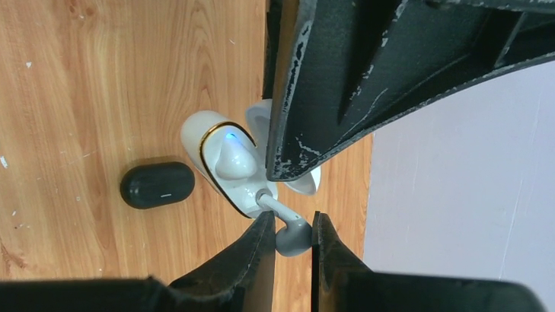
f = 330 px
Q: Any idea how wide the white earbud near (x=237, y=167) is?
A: Approximately 0.6 inches.
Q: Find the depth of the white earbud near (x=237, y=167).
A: Approximately 4.9 inches.
